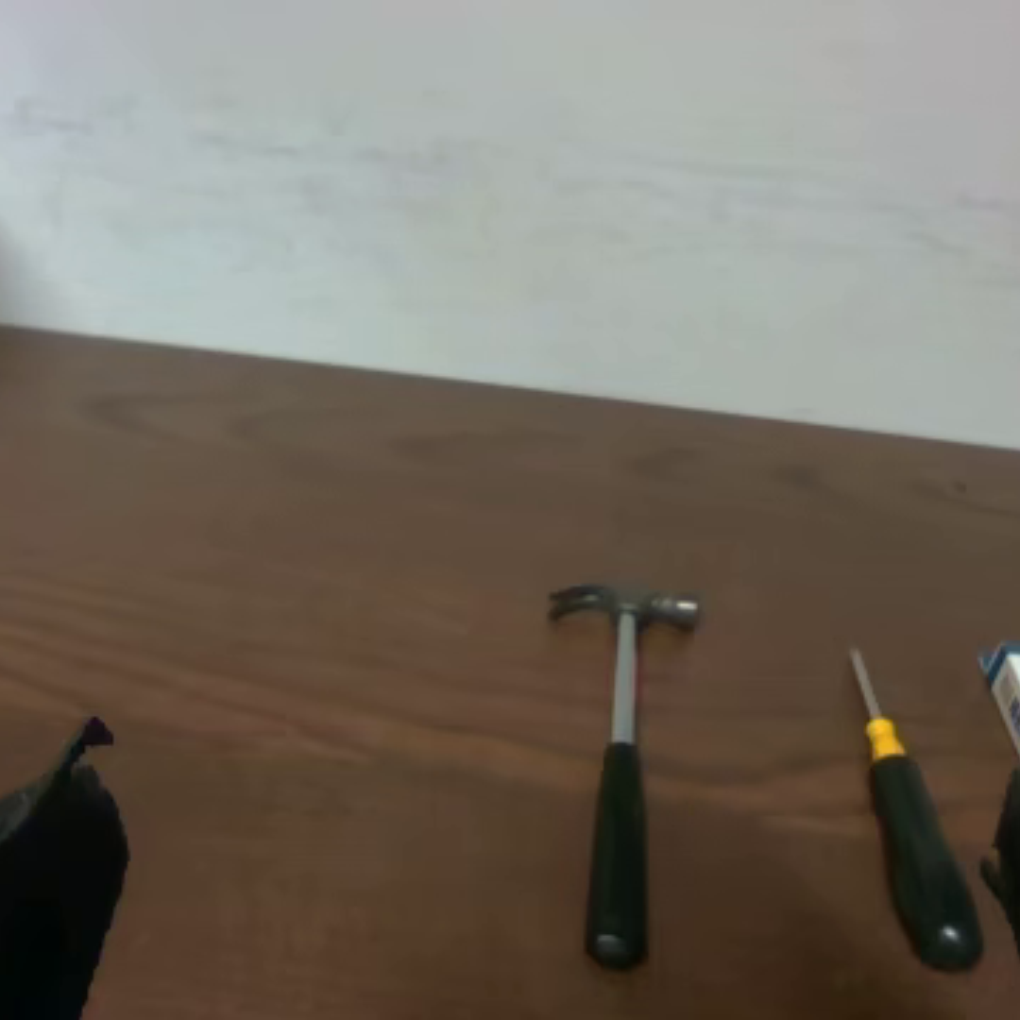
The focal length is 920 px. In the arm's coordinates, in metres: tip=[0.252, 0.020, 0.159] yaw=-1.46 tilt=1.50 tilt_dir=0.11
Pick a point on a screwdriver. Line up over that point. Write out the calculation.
Screwdriver: at (933, 896)
Spot straight below the gripper: below the picture
Offset right in the picture ≈ 0.125 m
Offset up in the picture ≈ 0.125 m
Picture right, in the arm's axes = (cos(yaw), sin(yaw)) = (cos(-1.46), sin(-1.46)) = (0.111, -0.994)
Picture up, in the arm's axes = (-sin(yaw), cos(yaw)) = (0.994, 0.111)
Move = offset right × picture right + offset up × picture up = 0.125 × (0.111, -0.994) + 0.125 × (0.994, 0.111) = (0.138, -0.110) m
Target = tip + move = (0.252, 0.020) + (0.138, -0.110) = (0.390, -0.090) m
Length of the move = √(0.138² + (-0.110)²) = 0.176 m
Already lined up (within 0.02 m)? 0.176 ≥ 0.02, so no
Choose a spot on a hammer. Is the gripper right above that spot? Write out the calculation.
Hammer: at (636, 607)
Spot straight below the gripper: below the picture
Offset right in the picture ≈ 0.043 m
Offset up in the picture ≈ 0.272 m
Picture right, in the arm's axes = (cos(yaw), sin(yaw)) = (cos(-1.46), sin(-1.46)) = (0.111, -0.994)
Picture up, in the arm's axes = (-sin(yaw), cos(yaw)) = (0.994, 0.111)
Move = offset right × picture right + offset up × picture up = 0.043 × (0.111, -0.994) + 0.272 × (0.994, 0.111) = (0.275, -0.013) m
Target = tip + move = (0.252, 0.020) + (0.275, -0.013) = (0.527, 0.007) m
Length of the move = √(0.275² + (-0.013)²) = 0.275 m
Lined up (within 0.02 m)? 0.275 ≥ 0.02, so no
